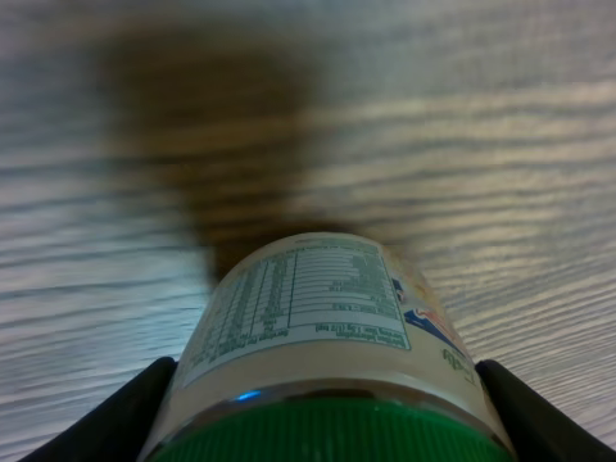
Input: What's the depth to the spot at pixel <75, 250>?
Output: The spot at pixel <75, 250> is at a depth of 11.6 centimetres.
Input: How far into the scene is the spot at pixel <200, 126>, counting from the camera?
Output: The camera is separated from the spot at pixel <200, 126> by 10.8 centimetres.
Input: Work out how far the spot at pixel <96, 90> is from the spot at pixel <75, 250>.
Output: The spot at pixel <75, 250> lies at a distance from the spot at pixel <96, 90> of about 4.3 centimetres.
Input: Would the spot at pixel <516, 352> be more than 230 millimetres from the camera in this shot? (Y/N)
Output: N.
